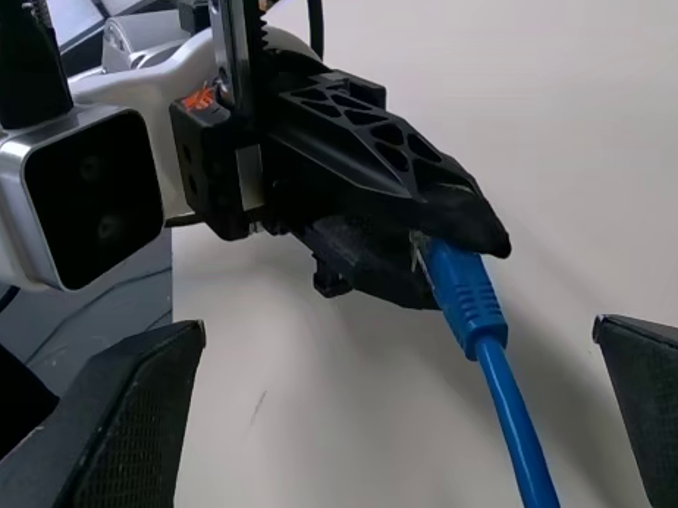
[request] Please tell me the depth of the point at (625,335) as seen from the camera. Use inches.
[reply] 3.6 inches
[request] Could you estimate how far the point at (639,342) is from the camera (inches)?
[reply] 3.4 inches
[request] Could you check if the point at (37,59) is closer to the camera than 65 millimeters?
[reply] nope
